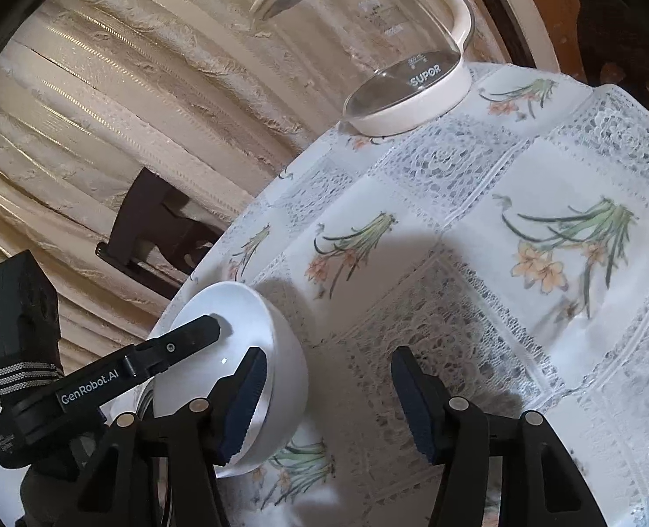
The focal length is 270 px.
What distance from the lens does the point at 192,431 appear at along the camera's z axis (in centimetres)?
6.0

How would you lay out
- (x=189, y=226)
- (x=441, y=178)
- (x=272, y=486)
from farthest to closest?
(x=189, y=226) > (x=441, y=178) > (x=272, y=486)

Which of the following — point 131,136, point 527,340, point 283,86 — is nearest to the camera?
point 527,340

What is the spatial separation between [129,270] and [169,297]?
0.149 m

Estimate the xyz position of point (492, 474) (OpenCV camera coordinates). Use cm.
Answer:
(6.4, 7.8, 6.2)

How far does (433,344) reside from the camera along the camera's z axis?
0.112 meters

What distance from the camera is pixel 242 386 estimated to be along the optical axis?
0.282 ft

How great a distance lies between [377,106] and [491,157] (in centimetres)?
12.6

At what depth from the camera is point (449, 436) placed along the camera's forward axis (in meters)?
0.059

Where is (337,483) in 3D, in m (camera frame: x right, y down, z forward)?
(0.006, 0.109, 0.100)

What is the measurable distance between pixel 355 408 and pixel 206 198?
49.0 cm

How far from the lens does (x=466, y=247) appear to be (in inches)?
4.82

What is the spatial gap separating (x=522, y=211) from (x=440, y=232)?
0.049 metres

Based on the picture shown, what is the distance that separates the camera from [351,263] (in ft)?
0.586

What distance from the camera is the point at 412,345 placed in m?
0.119

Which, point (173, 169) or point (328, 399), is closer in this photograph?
point (328, 399)

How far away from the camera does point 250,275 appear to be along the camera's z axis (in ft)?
0.889

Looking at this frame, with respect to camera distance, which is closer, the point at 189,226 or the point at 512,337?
the point at 512,337

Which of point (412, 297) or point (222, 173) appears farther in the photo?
point (222, 173)

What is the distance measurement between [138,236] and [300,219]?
57.1cm

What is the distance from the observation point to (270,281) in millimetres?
238

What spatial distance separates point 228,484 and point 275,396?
118mm

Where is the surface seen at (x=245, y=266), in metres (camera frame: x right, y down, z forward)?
(-0.088, 0.003, 0.291)
